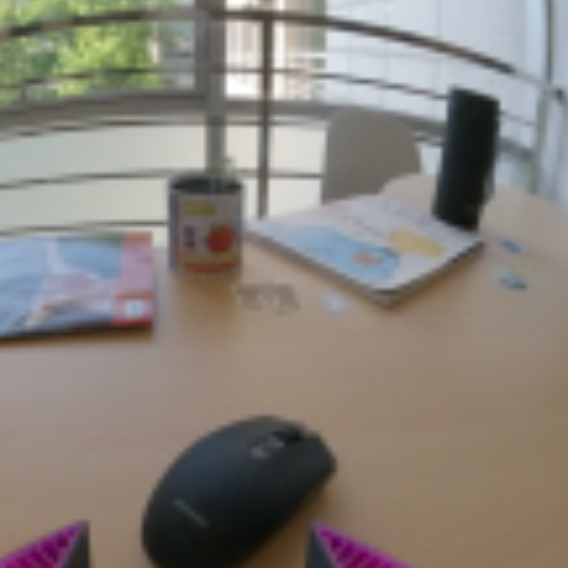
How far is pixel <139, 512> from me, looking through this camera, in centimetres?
~20.3 cm
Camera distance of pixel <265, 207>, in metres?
~1.812 m
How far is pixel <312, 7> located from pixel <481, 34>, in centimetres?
~95.3 cm
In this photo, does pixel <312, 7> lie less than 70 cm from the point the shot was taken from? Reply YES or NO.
NO
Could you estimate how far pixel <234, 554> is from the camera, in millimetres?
~176 mm
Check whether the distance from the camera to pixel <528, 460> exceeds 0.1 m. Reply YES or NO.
YES
